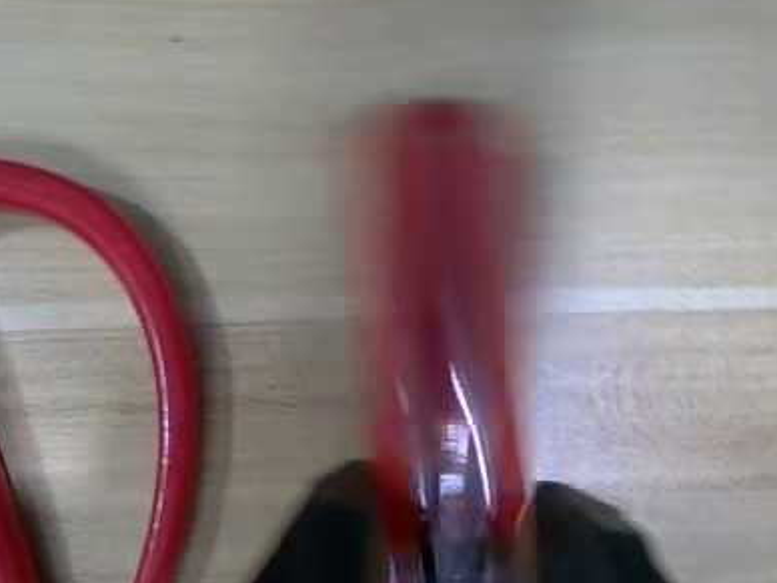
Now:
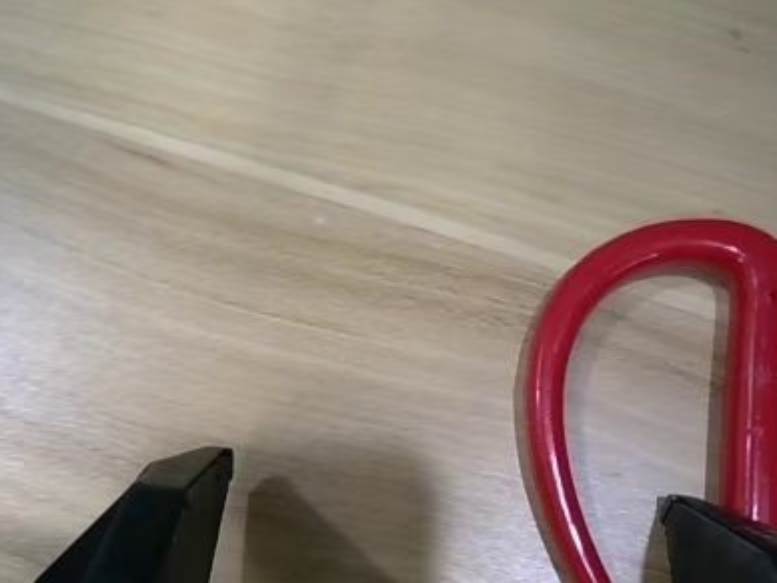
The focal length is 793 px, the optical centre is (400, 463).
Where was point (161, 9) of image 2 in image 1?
out of view
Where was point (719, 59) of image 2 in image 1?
out of view
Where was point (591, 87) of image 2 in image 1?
out of view
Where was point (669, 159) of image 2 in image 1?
out of view
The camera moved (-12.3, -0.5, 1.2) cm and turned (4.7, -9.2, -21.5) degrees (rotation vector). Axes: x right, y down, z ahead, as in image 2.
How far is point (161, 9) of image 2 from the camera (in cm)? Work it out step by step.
Match in image 1: out of view, so can't triangulate
Depth by eye: about 15.0 cm
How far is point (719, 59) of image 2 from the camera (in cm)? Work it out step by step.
Match in image 1: out of view, so can't triangulate
Depth by eye: about 13.7 cm
